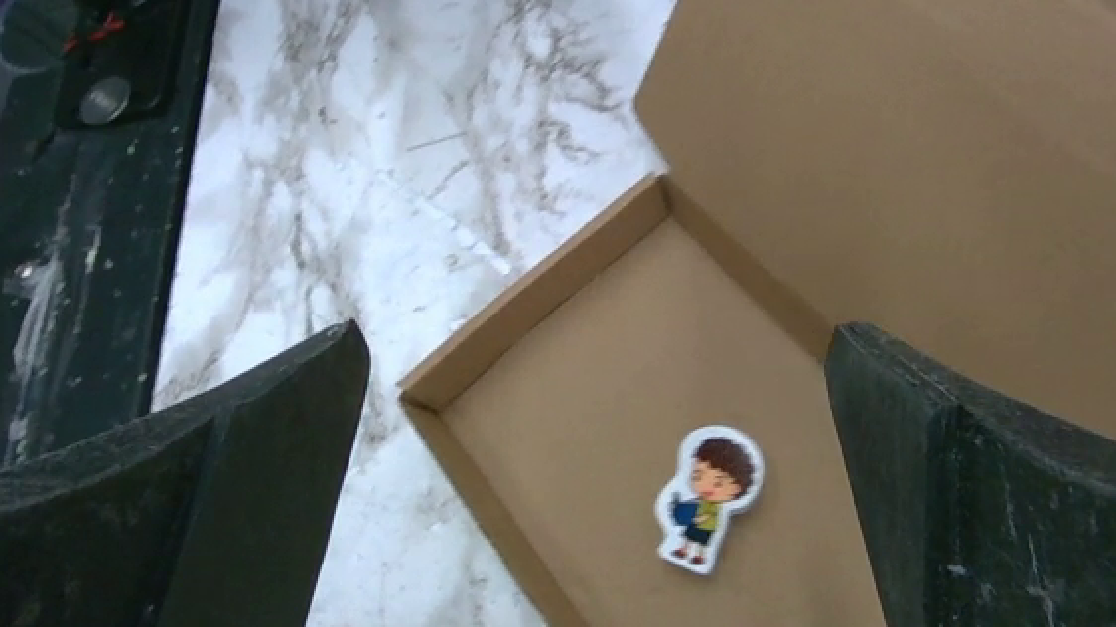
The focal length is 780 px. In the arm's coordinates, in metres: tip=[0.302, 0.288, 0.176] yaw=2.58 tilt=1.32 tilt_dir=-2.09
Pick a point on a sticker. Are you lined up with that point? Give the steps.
Sticker: pixel (717, 481)
Going straight down, the gripper lands at: (686, 459)
Offset right in the image: about 0.011 m
Offset up in the image: about -0.007 m
Image right, in the arm's axes = (cos(yaw), sin(yaw)) = (cos(2.58), sin(2.58)) = (-0.846, 0.533)
Image up, in the arm's axes = (-sin(yaw), cos(yaw)) = (-0.533, -0.846)
Move = offset right * image right + offset up * image up = 0.011 * (-0.846, 0.533) + (-0.007) * (-0.533, -0.846) = (-0.006, 0.012) m
Target = tip + move = (0.302, 0.288) + (-0.006, 0.012) = (0.296, 0.300) m
Length of the move = sqrt((-0.006)^2 + 0.012^2) = 0.013 m
Lined up (within 0.02 m)? 0.013 < 0.02, so yes
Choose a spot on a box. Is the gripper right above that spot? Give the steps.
Box: pixel (952, 110)
Going straight down, the gripper lands at: (686, 459)
Offset right in the image: about 0.090 m
Offset up in the image: about 0.079 m
Image right, in the arm's axes = (cos(yaw), sin(yaw)) = (cos(2.58), sin(2.58)) = (-0.846, 0.533)
Image up, in the arm's axes = (-sin(yaw), cos(yaw)) = (-0.533, -0.846)
Move = offset right * image right + offset up * image up = 0.090 * (-0.846, 0.533) + 0.079 * (-0.533, -0.846) = (-0.118, -0.019) m
Target = tip + move = (0.302, 0.288) + (-0.118, -0.019) = (0.184, 0.269) m
Length of the move = sqrt((-0.118)^2 + (-0.019)^2) = 0.120 m
Lined up (within 0.02 m)? 0.120 >= 0.02, so no
